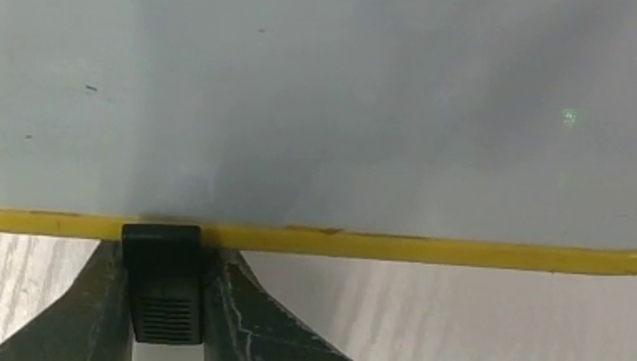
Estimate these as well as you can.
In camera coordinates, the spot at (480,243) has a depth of 15.4 centimeters.
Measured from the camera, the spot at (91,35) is 13.8 centimeters away.
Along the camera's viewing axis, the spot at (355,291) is 15.3 centimeters out.
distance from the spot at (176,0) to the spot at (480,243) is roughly 7.8 centimeters
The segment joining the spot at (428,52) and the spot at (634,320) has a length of 6.7 centimeters.
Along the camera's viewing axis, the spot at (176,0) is 13.8 centimeters out.
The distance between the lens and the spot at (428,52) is 14.5 centimeters.
